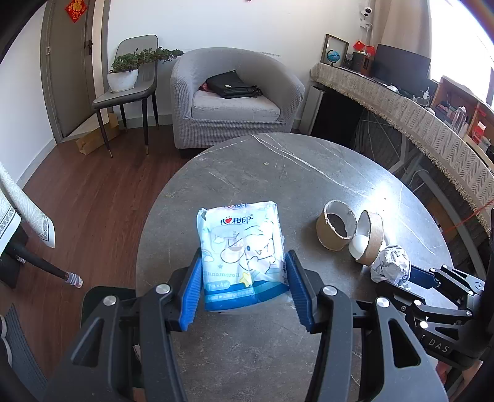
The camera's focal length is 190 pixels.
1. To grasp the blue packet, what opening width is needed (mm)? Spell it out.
forty-nine millimetres
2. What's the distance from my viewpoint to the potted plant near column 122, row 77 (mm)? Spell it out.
seven hundred eighty-seven millimetres
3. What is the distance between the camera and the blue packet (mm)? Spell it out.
one hundred fifteen millimetres
